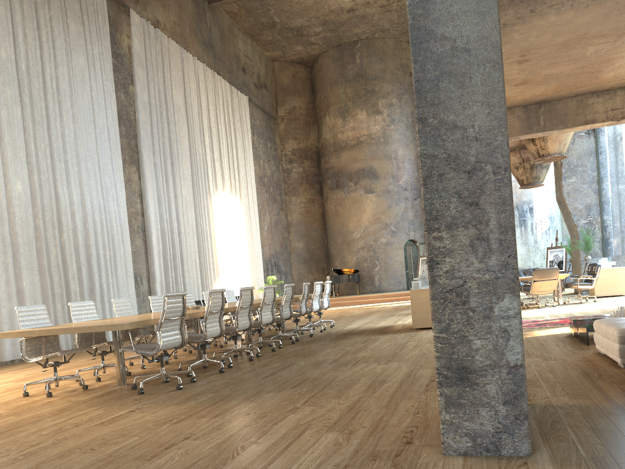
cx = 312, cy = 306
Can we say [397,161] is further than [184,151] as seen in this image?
Yes

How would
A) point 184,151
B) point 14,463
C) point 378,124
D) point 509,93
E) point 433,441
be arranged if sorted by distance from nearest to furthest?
point 433,441 < point 14,463 < point 509,93 < point 184,151 < point 378,124

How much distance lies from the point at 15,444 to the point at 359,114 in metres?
22.6

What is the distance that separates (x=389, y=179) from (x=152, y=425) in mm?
21385

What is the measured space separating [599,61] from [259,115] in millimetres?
17089

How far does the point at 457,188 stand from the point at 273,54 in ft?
80.0

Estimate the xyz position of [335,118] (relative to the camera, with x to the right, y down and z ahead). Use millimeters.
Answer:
(1047, -8611, 24543)

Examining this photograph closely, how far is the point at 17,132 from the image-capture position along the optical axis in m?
10.3

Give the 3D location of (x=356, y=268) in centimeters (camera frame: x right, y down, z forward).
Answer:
(202, -177, 2453)

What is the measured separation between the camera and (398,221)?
2406 centimetres

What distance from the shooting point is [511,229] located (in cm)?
270

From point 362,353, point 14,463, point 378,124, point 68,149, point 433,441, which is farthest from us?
point 378,124

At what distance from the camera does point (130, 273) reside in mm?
13388

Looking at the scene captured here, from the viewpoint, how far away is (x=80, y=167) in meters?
11.9

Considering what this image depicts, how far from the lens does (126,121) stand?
45.8ft

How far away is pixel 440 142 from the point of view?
2769 millimetres

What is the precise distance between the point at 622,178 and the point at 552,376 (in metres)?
24.8

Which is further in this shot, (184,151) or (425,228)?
(184,151)

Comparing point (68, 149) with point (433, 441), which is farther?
point (68, 149)

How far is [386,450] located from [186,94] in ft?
52.8

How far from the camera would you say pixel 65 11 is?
38.5 feet

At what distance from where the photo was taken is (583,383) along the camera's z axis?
4.27 m

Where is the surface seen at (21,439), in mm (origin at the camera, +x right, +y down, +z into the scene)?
(-2194, 1002, 4047)
